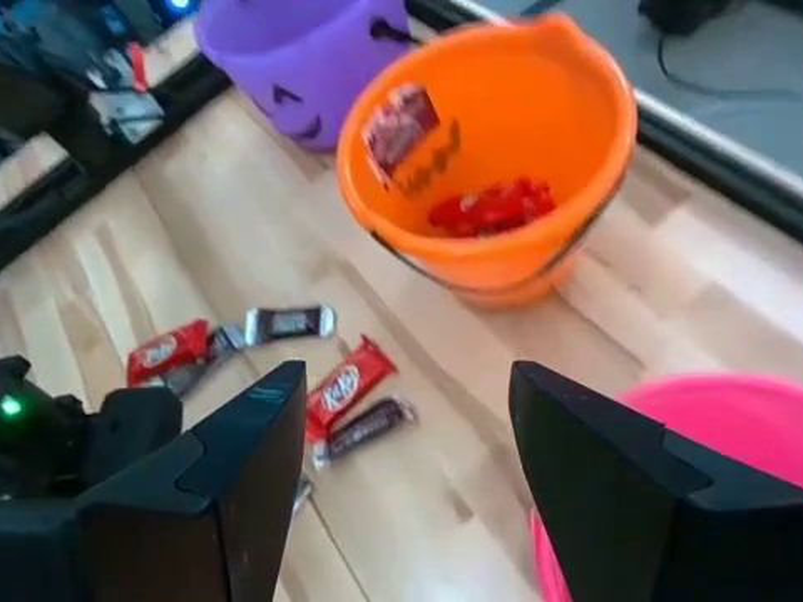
### What's the move from fingertips to the pink bucket at (765, 420), per gripper axis in mm? Reply in plain English.
Using the gripper's own axes, the move from the fingertips to the pink bucket at (765, 420) is 159 millimetres to the right, 76 millimetres down and 104 millimetres forward.

### am i left of the orange bucket at (524, 82)
yes

### Please tell me how far I should go up or down in the end effector's frame to center on the orange bucket at (524, 82). [mm] Reply in plain English.
In the eye-in-hand camera, the up/down gap between the gripper's aim and the orange bucket at (524, 82) is 63 millimetres up.

